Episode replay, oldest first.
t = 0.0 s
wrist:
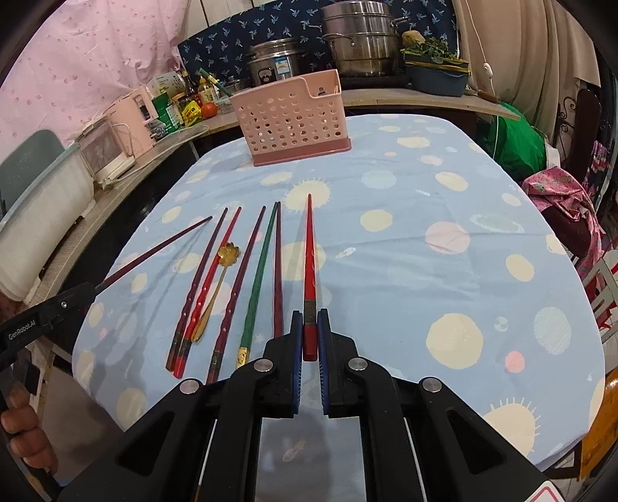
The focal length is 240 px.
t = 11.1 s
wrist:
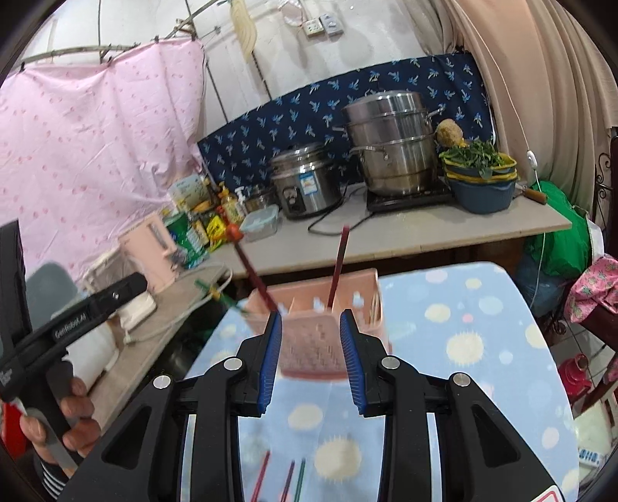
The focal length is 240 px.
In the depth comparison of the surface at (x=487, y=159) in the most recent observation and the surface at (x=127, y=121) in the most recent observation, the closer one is the surface at (x=487, y=159) in the most recent observation.
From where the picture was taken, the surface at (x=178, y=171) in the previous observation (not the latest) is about 686 mm away.
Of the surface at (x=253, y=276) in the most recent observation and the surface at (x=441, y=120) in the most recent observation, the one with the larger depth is the surface at (x=441, y=120) in the most recent observation.
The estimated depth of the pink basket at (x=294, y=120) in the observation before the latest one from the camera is 348 mm.
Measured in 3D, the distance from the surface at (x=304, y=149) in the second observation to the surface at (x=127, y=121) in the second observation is 848 mm.
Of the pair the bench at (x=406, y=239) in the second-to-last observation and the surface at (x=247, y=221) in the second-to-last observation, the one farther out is the surface at (x=247, y=221) in the second-to-last observation.
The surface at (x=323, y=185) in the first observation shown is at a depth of 319 mm.
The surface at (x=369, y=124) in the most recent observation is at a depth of 596 mm.
